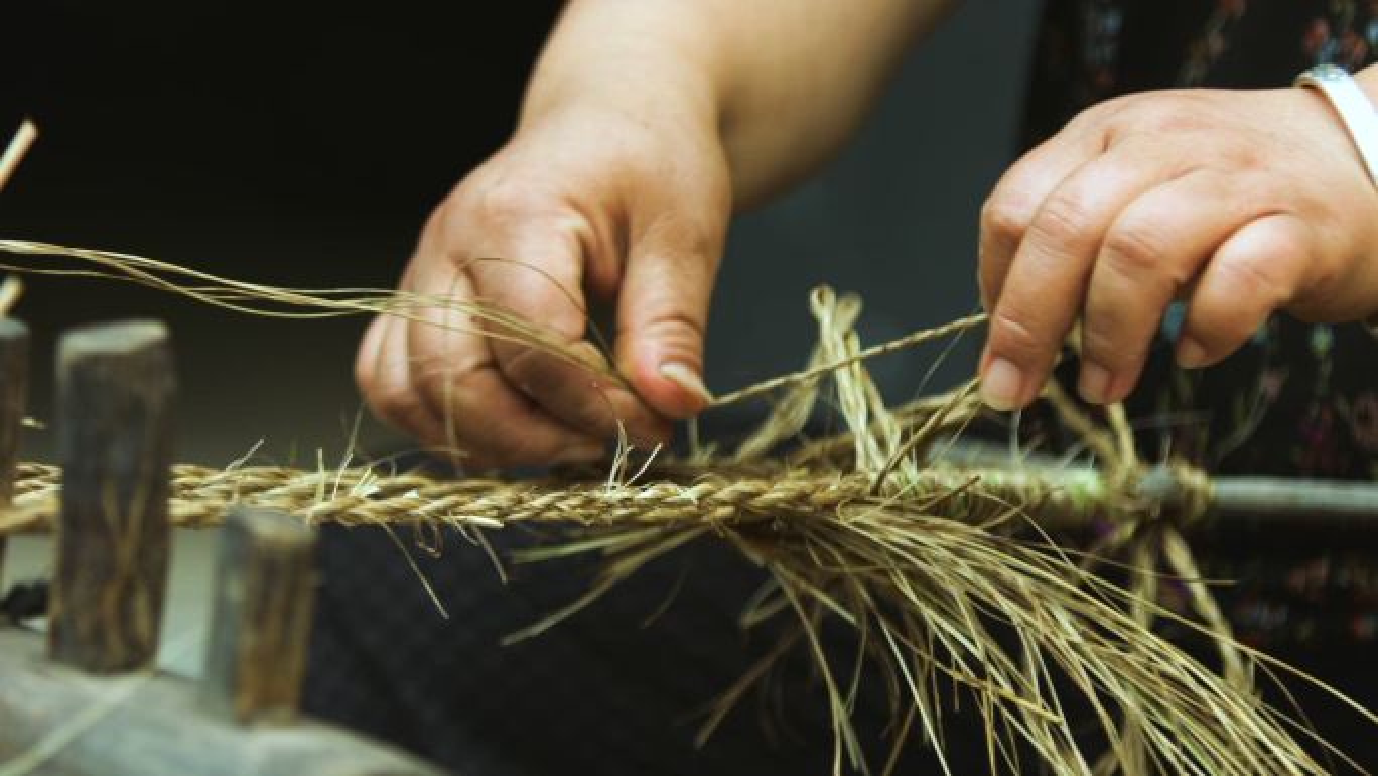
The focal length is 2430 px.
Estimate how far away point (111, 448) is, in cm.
73.1
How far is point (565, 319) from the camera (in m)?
1.060
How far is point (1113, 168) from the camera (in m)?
0.943
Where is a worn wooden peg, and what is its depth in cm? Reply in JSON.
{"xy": [113, 494], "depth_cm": 73.4}
